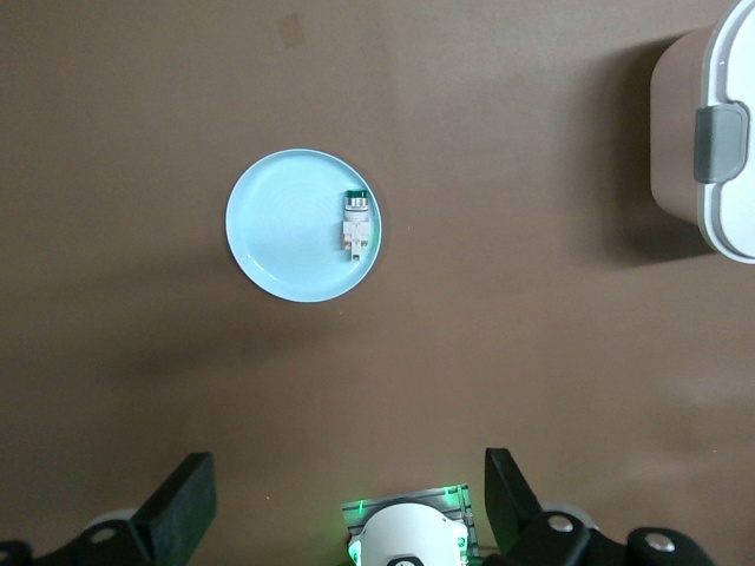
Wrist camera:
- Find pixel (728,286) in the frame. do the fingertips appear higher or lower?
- In the frame, the fingertips appear lower than pixel (728,286).
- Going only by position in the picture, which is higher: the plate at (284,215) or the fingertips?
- The plate at (284,215) is higher in the picture.
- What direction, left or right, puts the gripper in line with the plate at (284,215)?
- Should be left.
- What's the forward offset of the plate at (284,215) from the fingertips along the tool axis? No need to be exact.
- 40 centimetres forward.
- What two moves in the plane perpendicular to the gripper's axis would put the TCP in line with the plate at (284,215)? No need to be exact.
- It's 11 centimetres left and 12 centimetres up in the gripper's frame.
